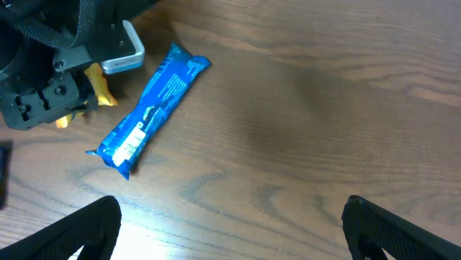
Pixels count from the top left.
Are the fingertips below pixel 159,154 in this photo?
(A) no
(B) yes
(B)
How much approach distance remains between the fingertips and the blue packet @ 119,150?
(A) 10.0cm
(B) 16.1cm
(B)
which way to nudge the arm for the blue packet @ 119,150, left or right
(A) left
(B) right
(A)
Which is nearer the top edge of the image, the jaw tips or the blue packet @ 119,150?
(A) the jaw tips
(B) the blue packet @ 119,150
(B)
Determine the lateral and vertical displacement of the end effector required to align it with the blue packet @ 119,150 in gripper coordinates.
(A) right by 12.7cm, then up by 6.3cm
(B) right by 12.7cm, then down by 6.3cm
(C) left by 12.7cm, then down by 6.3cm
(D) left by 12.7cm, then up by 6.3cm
(C)
